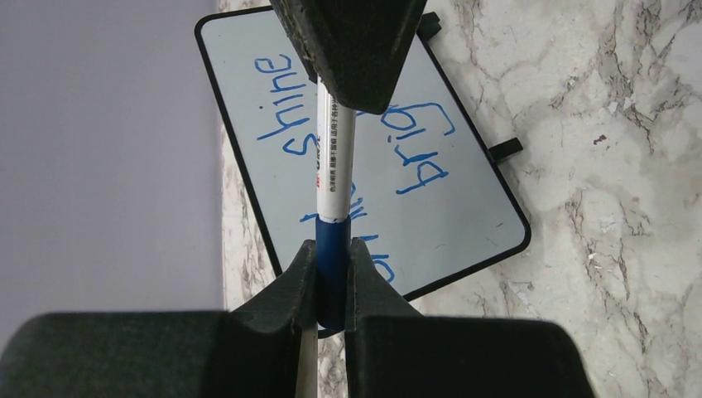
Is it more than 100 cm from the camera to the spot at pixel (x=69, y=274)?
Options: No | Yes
No
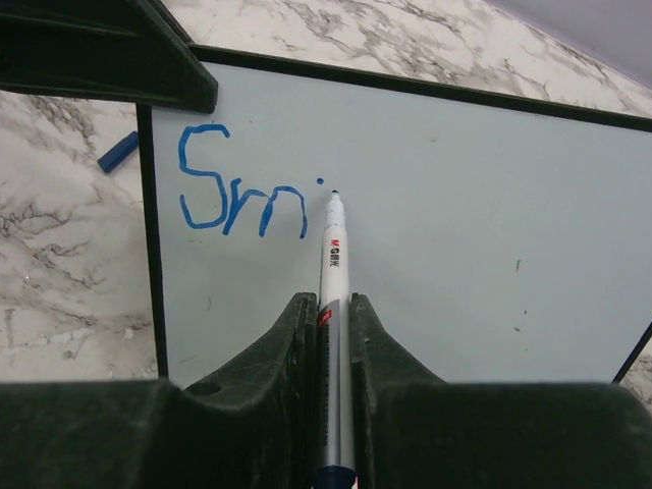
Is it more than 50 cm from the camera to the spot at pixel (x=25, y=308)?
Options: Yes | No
No
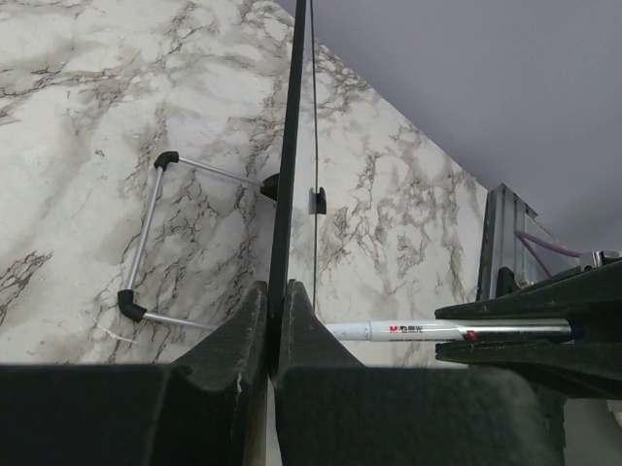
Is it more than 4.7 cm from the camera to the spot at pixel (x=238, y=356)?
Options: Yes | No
Yes
